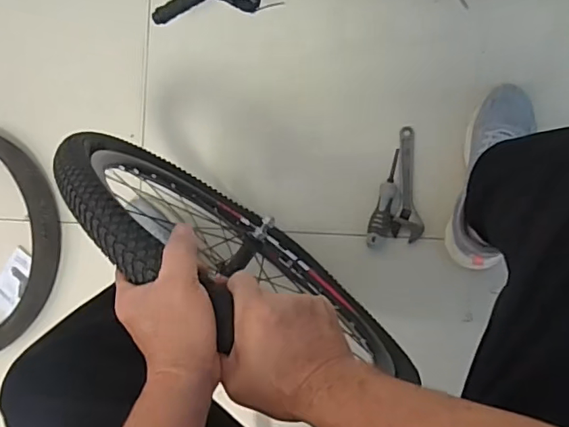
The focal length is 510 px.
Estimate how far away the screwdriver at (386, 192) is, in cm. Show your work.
Edge pixels: (397, 148), (387, 238)
Real span across the line of sight ~ 15.0 cm
Apparent span = sqrt((397 - 387)**2 + (238 - 148)**2) = 91 px
Depth = focal length * real span / apparent span = 510 * 15.0 / 91 = 84.1 cm
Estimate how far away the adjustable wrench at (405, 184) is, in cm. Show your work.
Edge pixels: (405, 126), (411, 243)
Real span across the line of sight ~ 19.6 cm
Apparent span = sqrt((411 - 405)**2 + (243 - 126)**2) = 117 px
Depth = focal length * real span / apparent span = 510 * 19.6 / 117 = 85.4 cm
